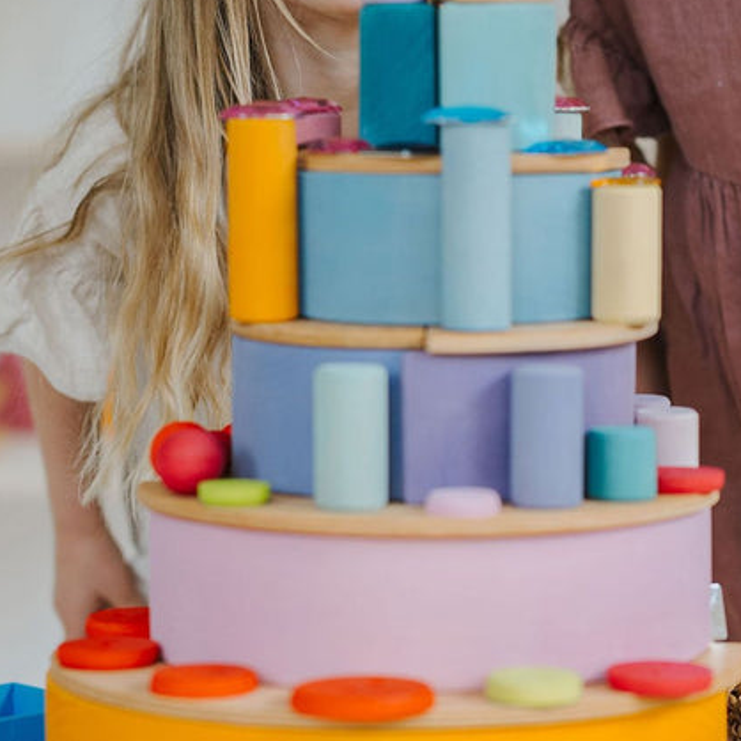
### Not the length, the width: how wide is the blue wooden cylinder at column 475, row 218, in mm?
It's about 34 mm across.

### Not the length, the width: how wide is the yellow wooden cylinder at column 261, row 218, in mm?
It's about 33 mm across.

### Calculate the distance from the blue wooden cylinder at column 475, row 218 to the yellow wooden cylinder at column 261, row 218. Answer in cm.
11.7 cm or so.

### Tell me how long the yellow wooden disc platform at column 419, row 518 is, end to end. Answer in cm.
Estimated 26.0 cm.

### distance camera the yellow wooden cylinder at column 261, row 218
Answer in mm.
1484 mm.

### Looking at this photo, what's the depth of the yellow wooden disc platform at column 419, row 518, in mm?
It's 1407 mm away.

